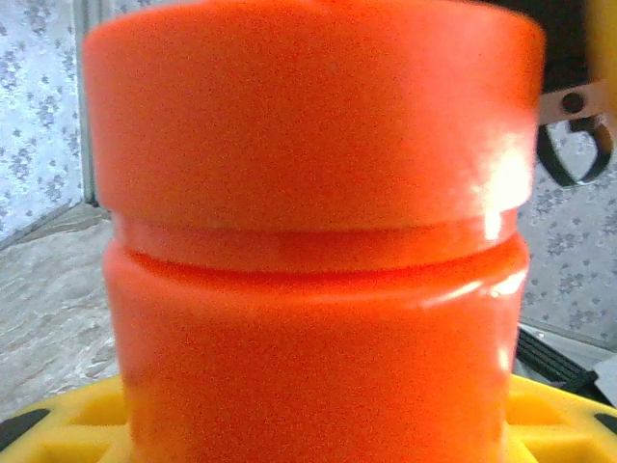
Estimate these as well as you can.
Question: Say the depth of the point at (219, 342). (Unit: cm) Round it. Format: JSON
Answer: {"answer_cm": 5}

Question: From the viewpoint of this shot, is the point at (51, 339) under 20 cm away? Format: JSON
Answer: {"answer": false}

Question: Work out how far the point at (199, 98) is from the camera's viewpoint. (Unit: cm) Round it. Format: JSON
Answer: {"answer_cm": 4}

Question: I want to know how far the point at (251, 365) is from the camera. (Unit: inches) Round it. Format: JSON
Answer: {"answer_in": 2}

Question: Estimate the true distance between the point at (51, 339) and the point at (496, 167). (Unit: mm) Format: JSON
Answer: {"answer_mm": 519}

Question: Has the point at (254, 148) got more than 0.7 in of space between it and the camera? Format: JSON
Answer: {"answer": true}

